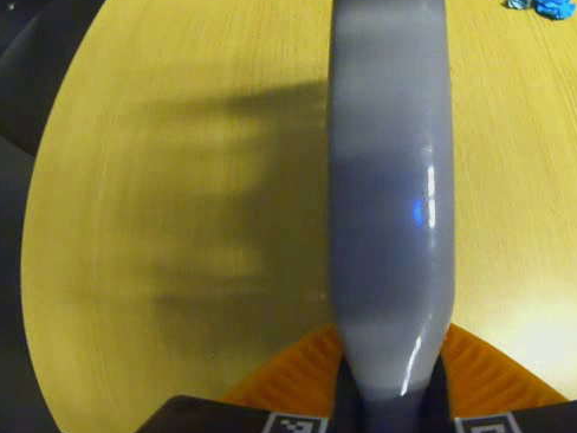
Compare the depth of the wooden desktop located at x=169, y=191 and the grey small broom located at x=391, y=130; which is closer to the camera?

The grey small broom

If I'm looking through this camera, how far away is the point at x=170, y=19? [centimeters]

29.6 cm

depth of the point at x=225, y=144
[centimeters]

24.5 cm

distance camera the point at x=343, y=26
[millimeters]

99 mm

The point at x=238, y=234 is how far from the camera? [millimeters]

228 mm

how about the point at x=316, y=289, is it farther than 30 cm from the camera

No

